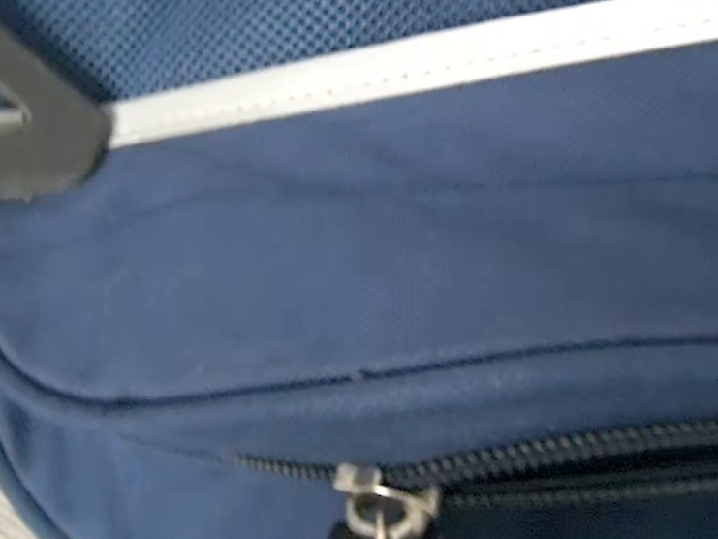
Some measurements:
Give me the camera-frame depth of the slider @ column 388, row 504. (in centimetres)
9.4cm.
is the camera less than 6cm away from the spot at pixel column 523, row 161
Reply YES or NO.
NO.
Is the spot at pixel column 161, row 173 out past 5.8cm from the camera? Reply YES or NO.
YES.
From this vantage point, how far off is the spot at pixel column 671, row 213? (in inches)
3.6in.
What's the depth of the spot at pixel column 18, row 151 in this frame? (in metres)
0.112m.
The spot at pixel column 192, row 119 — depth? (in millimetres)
110mm.
